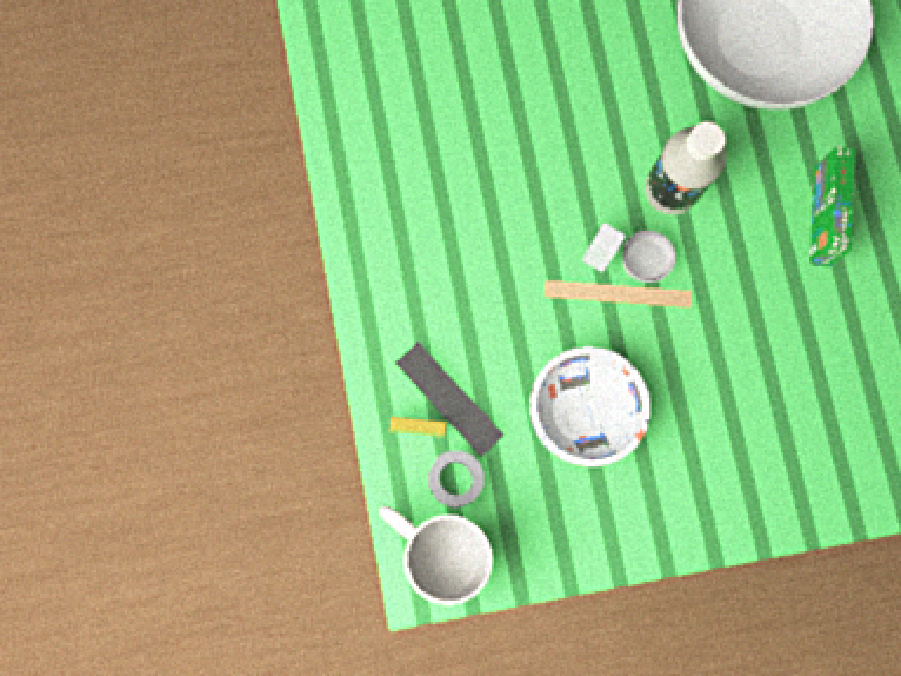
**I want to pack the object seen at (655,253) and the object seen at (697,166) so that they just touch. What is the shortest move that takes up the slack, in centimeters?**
2.7 centimetres

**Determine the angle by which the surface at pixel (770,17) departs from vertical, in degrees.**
90 deg

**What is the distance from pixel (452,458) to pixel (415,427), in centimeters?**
4.5 centimetres

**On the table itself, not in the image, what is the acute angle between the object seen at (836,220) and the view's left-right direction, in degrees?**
84 deg

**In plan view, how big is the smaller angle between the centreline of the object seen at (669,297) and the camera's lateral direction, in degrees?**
3 deg

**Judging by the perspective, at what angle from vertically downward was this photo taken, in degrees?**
13 deg

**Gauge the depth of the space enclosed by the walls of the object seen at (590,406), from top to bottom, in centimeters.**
3.7 centimetres

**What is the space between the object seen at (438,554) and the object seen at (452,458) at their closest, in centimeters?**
1.7 centimetres

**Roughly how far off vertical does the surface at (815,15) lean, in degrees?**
68 deg

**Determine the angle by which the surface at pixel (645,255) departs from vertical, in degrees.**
89 deg

